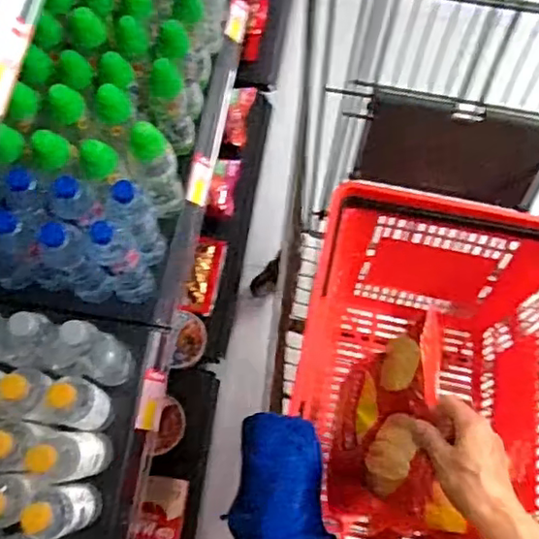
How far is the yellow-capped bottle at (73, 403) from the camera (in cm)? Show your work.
Edge pixels: (43, 405), (112, 405)
Physical size ≈ 10.0 cm
Apparent size = 112 - 43 = 69 px
Focal length ≈ 620 px
Distance from the camera = focal length · physical size / apparent size = 620 · 10.0 / 69 = 89.9 cm
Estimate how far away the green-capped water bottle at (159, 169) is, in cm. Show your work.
Edge pixels: (143, 120), (170, 216)
Physical size ≈ 15.5 cm
Apparent size = √((170 - 143)² + (216 - 120)²) = 100 px
Distance from the camera = focal length · physical size / apparent size = 620 · 15.5 / 100 = 96.1 cm
